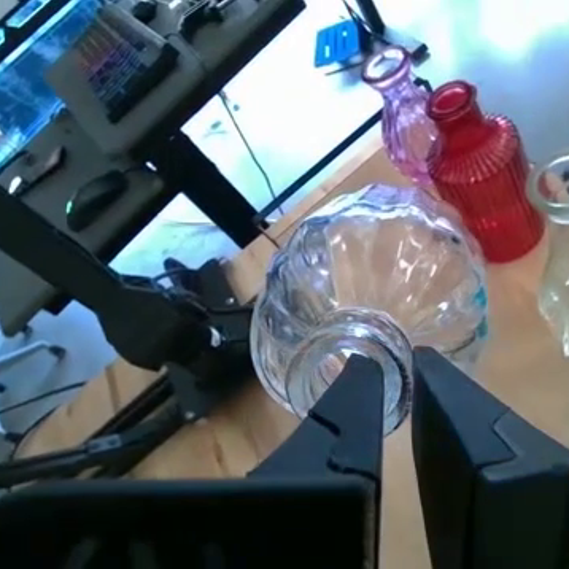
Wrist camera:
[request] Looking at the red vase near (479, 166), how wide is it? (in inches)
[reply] 2.1
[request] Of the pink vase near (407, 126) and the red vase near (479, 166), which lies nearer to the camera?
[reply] red vase
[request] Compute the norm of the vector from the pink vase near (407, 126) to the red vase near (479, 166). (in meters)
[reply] 0.105
